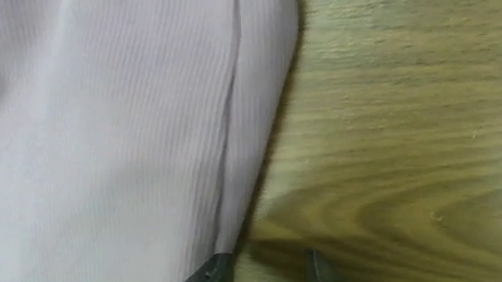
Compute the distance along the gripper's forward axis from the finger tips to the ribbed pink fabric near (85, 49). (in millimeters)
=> About 49 mm
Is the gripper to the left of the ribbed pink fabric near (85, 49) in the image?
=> No
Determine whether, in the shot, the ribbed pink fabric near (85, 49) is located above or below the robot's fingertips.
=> Above
